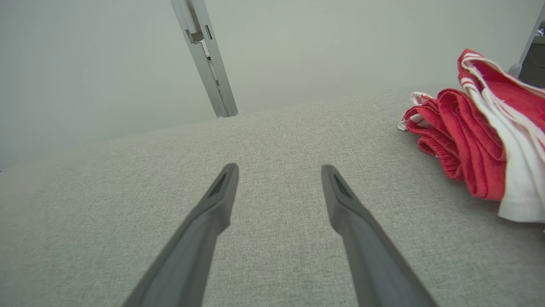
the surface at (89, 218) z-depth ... 24 cm
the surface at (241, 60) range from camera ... 61 cm
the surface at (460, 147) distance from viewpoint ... 17 cm
